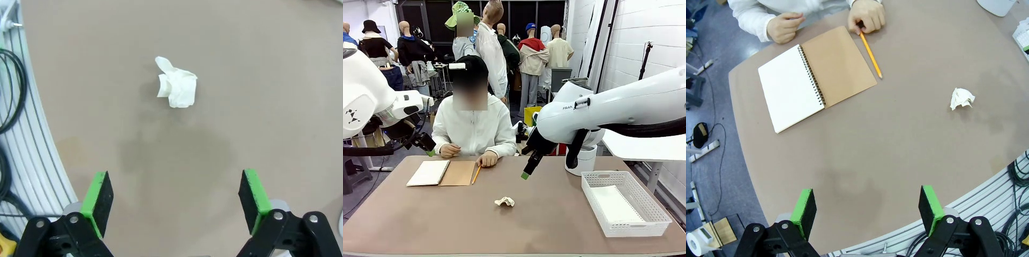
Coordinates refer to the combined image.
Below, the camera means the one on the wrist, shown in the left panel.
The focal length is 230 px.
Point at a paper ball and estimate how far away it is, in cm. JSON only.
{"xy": [176, 86], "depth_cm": 30.1}
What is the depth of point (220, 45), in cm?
33.0
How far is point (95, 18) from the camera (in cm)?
32.6
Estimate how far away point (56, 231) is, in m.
0.083
